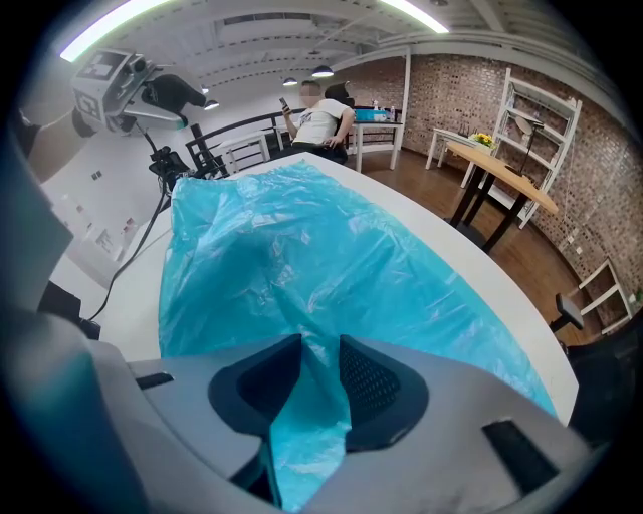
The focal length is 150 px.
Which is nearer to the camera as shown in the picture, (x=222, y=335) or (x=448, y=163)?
(x=222, y=335)

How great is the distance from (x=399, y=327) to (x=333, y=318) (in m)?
0.054

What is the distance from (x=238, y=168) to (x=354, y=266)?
293.1cm

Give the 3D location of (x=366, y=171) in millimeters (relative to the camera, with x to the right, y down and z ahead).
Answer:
(694, -1431, 2186)

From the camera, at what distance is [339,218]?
0.544 ft

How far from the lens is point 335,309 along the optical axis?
120mm

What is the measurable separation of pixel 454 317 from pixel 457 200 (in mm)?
2428

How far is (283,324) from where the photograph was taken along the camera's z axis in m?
0.117

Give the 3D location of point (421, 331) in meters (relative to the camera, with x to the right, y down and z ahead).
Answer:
(0.079, 0.058, 0.103)

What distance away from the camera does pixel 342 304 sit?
12.1 centimetres

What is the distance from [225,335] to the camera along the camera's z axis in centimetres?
11.4

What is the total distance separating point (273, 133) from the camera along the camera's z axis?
2.044 m

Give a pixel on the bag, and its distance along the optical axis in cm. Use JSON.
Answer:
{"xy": [322, 251], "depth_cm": 14.5}

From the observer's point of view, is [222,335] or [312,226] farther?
[312,226]

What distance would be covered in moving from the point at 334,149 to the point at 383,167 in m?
1.585

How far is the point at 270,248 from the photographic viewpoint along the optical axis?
0.150m

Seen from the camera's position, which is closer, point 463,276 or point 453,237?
point 463,276

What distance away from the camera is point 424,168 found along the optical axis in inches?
88.31
